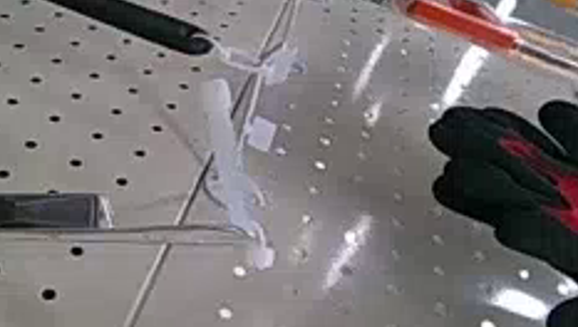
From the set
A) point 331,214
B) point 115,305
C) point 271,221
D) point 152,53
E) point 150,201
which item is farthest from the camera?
point 152,53

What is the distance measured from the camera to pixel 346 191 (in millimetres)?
366

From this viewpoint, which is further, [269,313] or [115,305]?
[269,313]

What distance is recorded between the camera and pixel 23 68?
34.3 centimetres

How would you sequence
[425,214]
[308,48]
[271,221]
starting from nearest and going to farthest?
[271,221]
[425,214]
[308,48]

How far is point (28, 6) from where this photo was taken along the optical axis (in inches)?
15.76

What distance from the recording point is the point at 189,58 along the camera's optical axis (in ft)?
1.39

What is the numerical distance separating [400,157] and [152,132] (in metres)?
0.19

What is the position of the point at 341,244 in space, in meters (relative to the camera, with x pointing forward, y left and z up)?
(0.327, -0.030, -0.049)

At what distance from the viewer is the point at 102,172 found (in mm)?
300

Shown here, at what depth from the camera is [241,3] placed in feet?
1.75

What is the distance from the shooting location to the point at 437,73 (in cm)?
56.0

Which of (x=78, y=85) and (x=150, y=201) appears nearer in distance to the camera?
(x=150, y=201)

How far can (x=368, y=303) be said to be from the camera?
0.979 ft

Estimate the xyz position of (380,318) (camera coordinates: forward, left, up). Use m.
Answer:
(0.293, -0.049, -0.084)

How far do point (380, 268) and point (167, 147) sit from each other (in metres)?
0.15

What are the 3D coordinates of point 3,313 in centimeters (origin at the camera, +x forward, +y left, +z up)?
(21.5, 12.5, -6.6)

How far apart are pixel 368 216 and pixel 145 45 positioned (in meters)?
0.21

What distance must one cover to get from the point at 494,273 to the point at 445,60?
290 mm

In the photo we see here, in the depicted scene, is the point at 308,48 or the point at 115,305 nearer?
the point at 115,305

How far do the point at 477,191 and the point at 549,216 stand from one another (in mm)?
32

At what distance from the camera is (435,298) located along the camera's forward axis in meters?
0.32

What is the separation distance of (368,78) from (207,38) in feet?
0.85
